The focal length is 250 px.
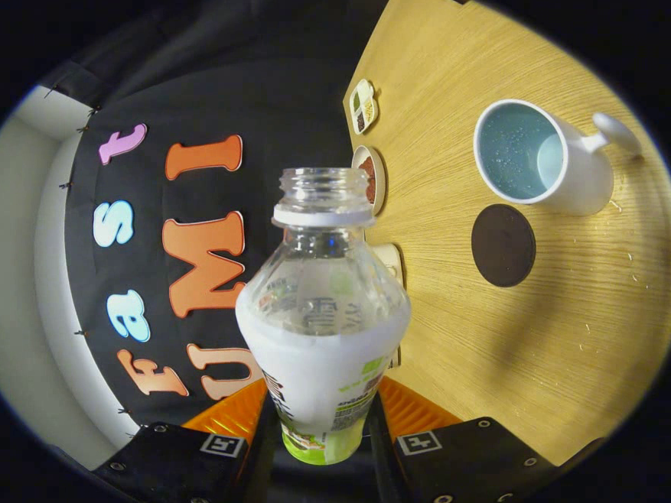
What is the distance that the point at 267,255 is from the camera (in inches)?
28.41

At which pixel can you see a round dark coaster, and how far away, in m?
(503, 245), 0.269 m

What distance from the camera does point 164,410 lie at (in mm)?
659

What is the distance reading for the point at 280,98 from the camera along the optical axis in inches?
29.16

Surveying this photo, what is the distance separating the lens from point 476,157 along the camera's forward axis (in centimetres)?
20.5

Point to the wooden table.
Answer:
(515, 352)

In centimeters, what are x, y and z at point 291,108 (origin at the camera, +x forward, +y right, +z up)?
(74.5, -14.7, 59.0)

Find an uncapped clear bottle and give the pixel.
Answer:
[324, 321]

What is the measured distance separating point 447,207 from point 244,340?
70.4cm

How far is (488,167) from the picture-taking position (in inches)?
7.94

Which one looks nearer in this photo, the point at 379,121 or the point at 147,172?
the point at 379,121

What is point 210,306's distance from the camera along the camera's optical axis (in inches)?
27.32

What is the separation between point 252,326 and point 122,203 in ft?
3.257

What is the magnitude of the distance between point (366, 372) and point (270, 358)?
32mm

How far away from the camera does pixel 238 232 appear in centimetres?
70.8

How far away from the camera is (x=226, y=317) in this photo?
0.703 m

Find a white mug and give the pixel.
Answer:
(542, 158)

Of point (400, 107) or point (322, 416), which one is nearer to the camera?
point (322, 416)

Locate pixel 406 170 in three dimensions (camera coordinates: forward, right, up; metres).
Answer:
(0.476, 0.146, 0.193)

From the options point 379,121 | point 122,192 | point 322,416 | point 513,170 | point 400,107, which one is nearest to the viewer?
point 322,416

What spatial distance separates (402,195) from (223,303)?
607 millimetres
